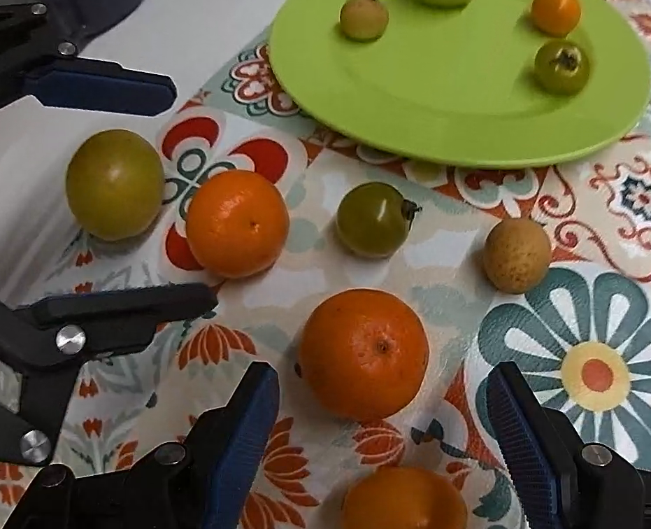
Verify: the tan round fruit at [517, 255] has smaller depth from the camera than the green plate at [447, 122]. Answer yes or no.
yes

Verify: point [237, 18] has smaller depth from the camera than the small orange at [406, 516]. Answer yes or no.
no

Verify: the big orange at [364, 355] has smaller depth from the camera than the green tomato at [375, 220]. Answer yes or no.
yes

